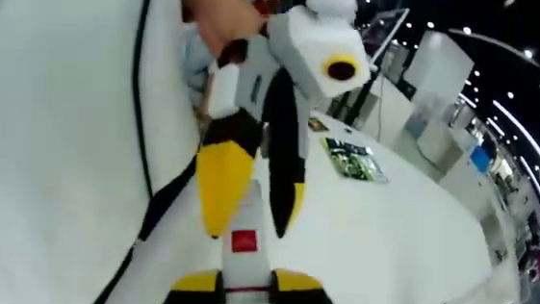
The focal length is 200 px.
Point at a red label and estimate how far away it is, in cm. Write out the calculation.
Position in the image: (243, 239)
Edges: (231, 242), (256, 240)
Size in pixels = sqrt((256 - 231)**2 + (242 - 240)**2) = 25 px
Physical size ~ 1.5 cm
Depth = focal length * physical size / size in pixels = 200 * 1.5 / 25 = 12.0 cm
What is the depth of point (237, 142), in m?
0.11
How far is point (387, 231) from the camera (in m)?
0.28
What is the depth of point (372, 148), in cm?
46.0
